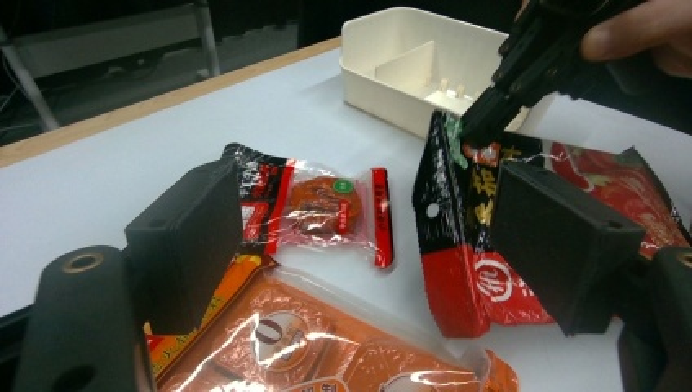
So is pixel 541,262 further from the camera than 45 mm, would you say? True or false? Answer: true
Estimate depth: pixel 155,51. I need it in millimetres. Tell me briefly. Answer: Along the camera's viewing axis, pixel 155,51 is 2007 mm out.
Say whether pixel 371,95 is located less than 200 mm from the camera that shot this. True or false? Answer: false
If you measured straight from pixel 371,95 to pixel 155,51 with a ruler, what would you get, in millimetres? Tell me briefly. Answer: Between pixel 371,95 and pixel 155,51, the distance is 2072 mm.
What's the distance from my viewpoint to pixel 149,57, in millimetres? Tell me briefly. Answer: Looking through the camera, pixel 149,57 is about 1989 mm away.
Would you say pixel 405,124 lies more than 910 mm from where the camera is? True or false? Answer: false
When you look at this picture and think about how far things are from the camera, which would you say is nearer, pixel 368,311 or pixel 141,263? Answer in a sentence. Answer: In this photo, of pixel 368,311 and pixel 141,263, the one closer to the camera is pixel 141,263.
